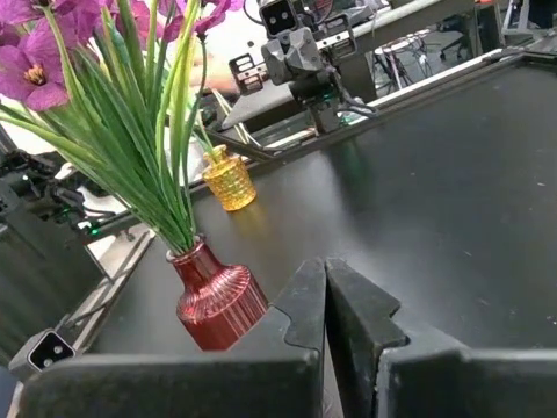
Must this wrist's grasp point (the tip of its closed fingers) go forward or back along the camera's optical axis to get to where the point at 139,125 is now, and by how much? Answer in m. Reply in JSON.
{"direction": "forward", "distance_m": 0.073}

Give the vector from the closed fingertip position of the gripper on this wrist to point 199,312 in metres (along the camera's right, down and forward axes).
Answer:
(-0.057, 0.036, 0.090)

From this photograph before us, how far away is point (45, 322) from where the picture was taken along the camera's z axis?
2.50m

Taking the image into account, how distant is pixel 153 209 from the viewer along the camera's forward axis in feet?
0.64

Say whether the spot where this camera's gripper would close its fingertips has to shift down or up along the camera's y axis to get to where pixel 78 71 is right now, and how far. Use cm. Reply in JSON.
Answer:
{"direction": "up", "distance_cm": 8.0}

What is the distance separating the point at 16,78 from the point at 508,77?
2.383ft

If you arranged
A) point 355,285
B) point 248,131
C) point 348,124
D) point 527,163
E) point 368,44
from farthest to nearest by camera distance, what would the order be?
point 248,131 → point 368,44 → point 348,124 → point 527,163 → point 355,285

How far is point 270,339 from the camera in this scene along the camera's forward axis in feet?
0.20

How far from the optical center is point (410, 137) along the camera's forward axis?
1.958 ft

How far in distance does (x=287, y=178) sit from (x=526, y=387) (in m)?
0.65

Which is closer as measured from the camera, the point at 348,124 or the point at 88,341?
the point at 88,341

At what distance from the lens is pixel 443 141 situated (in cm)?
53.1

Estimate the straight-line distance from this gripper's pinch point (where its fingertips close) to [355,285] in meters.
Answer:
0.03

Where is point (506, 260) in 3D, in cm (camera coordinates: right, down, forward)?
(18.3, 4.2, 29.3)

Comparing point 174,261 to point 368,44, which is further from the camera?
point 368,44

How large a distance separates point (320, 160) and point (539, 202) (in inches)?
15.37

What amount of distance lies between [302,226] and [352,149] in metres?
0.24

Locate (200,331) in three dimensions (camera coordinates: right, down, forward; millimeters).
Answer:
(-42, 65, 202)

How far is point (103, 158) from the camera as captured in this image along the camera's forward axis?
0.18 m

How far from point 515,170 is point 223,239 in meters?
0.39

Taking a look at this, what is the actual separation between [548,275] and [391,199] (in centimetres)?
20.9

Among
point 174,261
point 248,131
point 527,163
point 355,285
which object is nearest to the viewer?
point 355,285

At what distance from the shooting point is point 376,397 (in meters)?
0.06

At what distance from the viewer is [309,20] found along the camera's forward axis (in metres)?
0.56

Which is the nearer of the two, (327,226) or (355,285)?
(355,285)

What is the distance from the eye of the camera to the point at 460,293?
28.5cm

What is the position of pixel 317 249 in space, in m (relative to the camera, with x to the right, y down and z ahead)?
(0.045, 0.046, 0.431)
